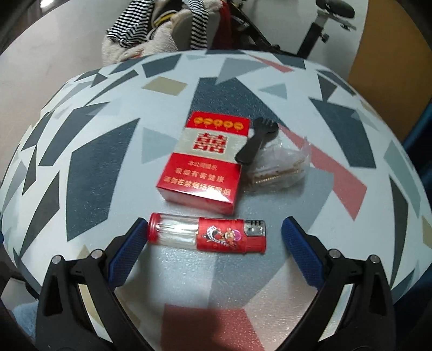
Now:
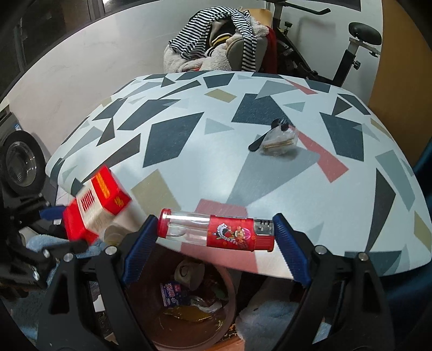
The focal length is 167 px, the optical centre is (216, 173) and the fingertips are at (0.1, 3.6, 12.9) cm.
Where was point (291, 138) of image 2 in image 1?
[300, 160]
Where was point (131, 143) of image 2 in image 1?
[50, 191]
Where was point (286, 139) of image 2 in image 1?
[292, 164]
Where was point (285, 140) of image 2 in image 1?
[292, 168]
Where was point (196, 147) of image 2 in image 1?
[132, 195]
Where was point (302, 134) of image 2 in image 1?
[300, 139]
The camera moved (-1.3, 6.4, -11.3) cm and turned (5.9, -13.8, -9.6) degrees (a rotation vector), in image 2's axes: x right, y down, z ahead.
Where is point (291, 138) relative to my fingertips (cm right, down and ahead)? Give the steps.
Match in image 1: (300, 160)
Lens distortion: small
With the camera's turn undone = (300, 160) rotated by (-5.9, 13.8, 9.6) degrees = (358, 197)
Parallax in x = 358 - 291 = 67 px
Pixels from centre = 358 - 216 = 142 px
Depth = (focal length * move right - pixels from centre * move ahead) / parallax = (167 * (-1.3) - 142 * (-11.3)) / 67 = (-217.1 - (-1604.6)) / 67 = 1387.5 / 67 = 20.7 cm
Right of the camera ≈ 10.3 cm
Down from the camera ≈ -4.8 cm
From the fingertips = (right, down, depth) - fingertips = (10.3, -4.8, 20.7) - (0.1, 3.6, 12.9) = (10.2, -8.4, 7.8) cm
Would closing now pinch that exact spot? no
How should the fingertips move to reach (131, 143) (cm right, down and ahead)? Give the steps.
Match in image 1: (50, 191)
Lens distortion: large, but it has little effect on this depth
With the camera's turn undone = (50, 191) rotated by (-5.9, 13.8, 9.6) degrees = (113, 183)
Parallax in y = 183 - 143 = 40 px
Pixels from centre = 183 - 173 = 10 px
Depth = (focal length * move down - pixels from centre * move ahead) / parallax = (167 * 6.4 - 10 * (-11.3)) / 40 = (1068.8 - (-113)) / 40 = 1181.8 / 40 = 29.5 cm
Right of the camera ≈ -16.7 cm
Down from the camera ≈ -5.9 cm
From the fingertips = (right, down, depth) - fingertips = (-16.7, -5.9, 29.5) - (0.1, 3.6, 12.9) = (-16.8, -9.5, 16.6) cm
Would closing now pinch that exact spot? no
